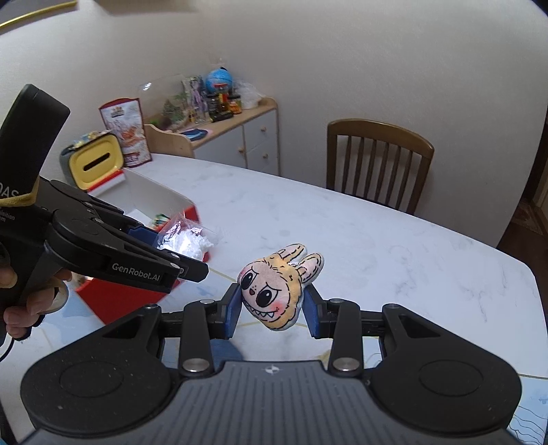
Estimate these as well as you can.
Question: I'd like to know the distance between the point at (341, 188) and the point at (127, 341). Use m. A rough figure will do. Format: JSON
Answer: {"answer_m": 1.15}

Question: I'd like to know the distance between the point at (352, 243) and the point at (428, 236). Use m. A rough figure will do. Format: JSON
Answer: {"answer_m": 0.16}

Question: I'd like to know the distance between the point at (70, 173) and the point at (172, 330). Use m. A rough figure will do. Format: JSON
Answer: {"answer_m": 0.74}

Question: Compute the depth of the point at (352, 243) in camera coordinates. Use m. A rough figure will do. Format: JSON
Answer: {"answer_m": 0.43}

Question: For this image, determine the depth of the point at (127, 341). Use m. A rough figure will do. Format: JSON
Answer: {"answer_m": 0.06}

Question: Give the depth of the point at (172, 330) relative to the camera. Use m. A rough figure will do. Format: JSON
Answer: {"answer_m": 0.08}

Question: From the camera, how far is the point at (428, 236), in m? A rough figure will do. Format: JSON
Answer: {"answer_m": 0.43}

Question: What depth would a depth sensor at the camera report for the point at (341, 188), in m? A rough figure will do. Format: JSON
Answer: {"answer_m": 1.14}

